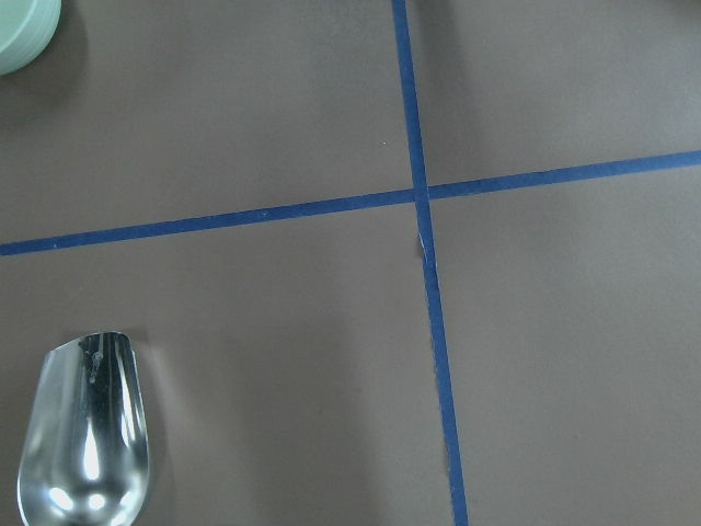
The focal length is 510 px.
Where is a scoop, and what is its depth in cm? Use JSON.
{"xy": [83, 465], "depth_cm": 36.2}
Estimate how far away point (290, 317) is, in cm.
38.0
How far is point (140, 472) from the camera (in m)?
0.375
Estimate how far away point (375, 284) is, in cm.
37.5
